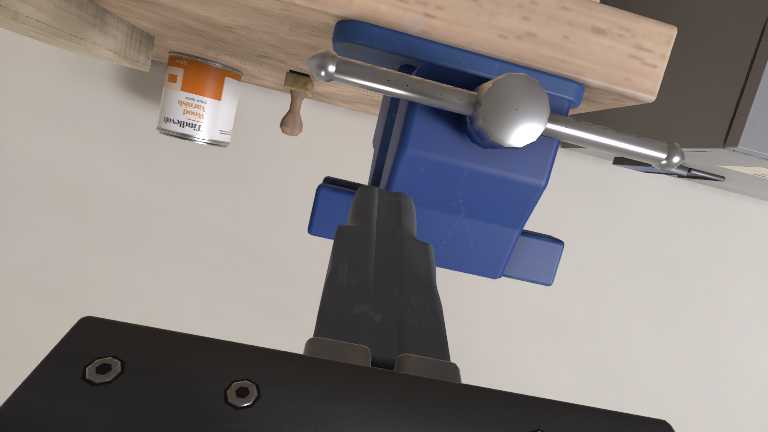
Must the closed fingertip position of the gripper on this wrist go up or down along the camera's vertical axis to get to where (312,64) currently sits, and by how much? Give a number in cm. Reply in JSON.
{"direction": "up", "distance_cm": 6.1}

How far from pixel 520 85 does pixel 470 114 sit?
0.071ft

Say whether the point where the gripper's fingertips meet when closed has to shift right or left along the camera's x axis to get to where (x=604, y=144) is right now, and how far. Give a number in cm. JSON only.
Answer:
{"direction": "right", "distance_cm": 9.4}

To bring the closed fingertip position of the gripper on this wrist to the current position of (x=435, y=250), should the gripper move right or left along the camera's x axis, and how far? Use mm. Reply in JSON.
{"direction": "right", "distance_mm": 29}

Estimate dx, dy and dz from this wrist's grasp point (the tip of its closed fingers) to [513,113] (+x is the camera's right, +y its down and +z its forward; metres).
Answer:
(0.052, -0.042, 0.012)

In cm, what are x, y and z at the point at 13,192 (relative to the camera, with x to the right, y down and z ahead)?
(-72.5, -4.6, 84.0)

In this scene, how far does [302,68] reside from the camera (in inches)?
19.38

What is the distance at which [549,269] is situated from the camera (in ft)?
0.796

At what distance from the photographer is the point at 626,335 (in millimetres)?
999

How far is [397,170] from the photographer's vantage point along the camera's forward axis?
0.203 meters

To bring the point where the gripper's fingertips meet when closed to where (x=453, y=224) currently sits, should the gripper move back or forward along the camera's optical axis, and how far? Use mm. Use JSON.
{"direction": "forward", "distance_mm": 64}

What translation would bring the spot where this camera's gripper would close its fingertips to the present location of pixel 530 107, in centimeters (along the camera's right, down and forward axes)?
(5.9, -4.5, 1.3)

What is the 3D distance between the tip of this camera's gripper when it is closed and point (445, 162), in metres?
0.061

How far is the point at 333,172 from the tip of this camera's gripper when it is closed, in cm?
74.4

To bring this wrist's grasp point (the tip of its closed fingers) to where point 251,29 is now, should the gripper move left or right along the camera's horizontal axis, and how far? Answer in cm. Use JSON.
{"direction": "left", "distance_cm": 10.7}

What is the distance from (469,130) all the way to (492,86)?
2.3 cm

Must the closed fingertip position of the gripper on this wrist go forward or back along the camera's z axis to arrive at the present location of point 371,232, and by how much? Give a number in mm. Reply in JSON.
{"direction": "back", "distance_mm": 35}

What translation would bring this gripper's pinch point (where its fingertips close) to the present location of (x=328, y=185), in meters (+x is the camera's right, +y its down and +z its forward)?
(-0.028, -0.019, 0.078)

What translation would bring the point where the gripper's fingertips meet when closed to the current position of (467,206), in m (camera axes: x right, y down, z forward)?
(0.044, -0.007, 0.059)

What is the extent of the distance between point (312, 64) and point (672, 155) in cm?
15.3
